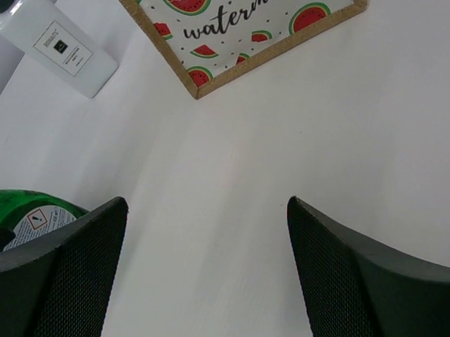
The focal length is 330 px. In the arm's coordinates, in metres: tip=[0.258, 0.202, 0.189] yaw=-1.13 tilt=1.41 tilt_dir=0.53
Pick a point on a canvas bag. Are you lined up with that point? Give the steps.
Canvas bag: at (218, 19)
Where the gripper would land if lowered straight down: (303, 268)
Error right in the image ≈ -0.029 m
Error up in the image ≈ 0.229 m
Image right, in the arm's axes = (cos(yaw), sin(yaw)) = (cos(-1.13), sin(-1.13)) = (0.427, -0.904)
Image up, in the arm's axes = (-sin(yaw), cos(yaw)) = (0.904, 0.427)
Move = error right × image right + error up × image up = -0.029 × (0.427, -0.904) + 0.229 × (0.904, 0.427) = (0.195, 0.124) m
New position = tip + move = (0.258, 0.202) + (0.195, 0.124) = (0.453, 0.326) m
Length of the move = √(0.195² + 0.124²) = 0.231 m
Lined up (within 0.02 m)? 0.231 ≥ 0.02, so no
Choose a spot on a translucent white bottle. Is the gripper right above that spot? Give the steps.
Translucent white bottle: at (27, 17)
Where the gripper would land if lowered straight down: (303, 268)
Error right in the image ≈ -0.265 m
Error up in the image ≈ 0.303 m
Image right, in the arm's axes = (cos(yaw), sin(yaw)) = (cos(-1.13), sin(-1.13)) = (0.427, -0.904)
Image up, in the arm's axes = (-sin(yaw), cos(yaw)) = (0.904, 0.427)
Move = error right × image right + error up × image up = -0.265 × (0.427, -0.904) + 0.303 × (0.904, 0.427) = (0.161, 0.369) m
New position = tip + move = (0.258, 0.202) + (0.161, 0.369) = (0.419, 0.571) m
Length of the move = √(0.161² + 0.369²) = 0.403 m
Lined up (within 0.02 m)? 0.403 ≥ 0.02, so no
